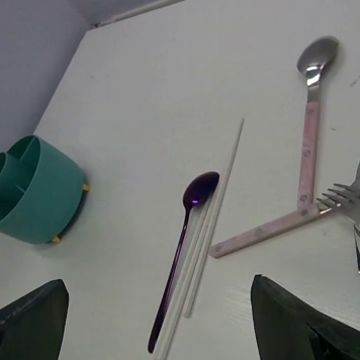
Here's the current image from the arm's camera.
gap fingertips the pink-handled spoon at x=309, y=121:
30 centimetres
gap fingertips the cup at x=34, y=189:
42 centimetres
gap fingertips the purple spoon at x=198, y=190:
30 centimetres
